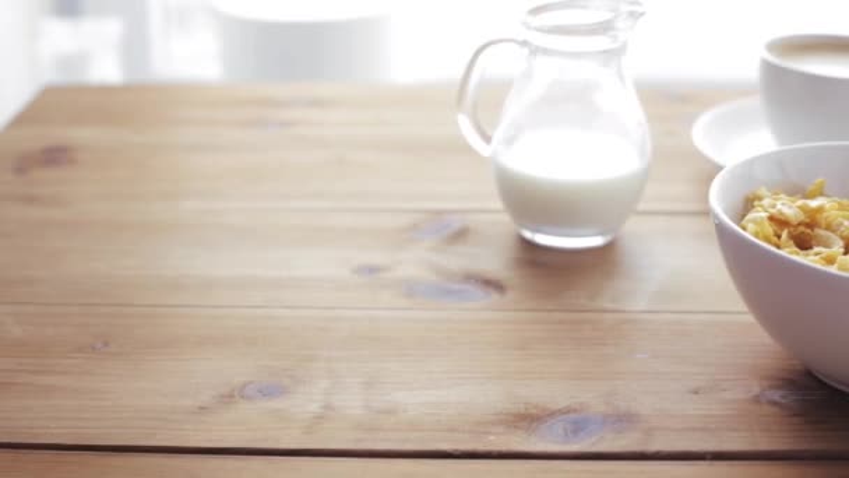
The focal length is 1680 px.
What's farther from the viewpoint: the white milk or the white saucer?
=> the white saucer
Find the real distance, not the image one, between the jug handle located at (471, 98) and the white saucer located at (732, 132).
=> 188 millimetres
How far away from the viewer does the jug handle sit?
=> 917 millimetres
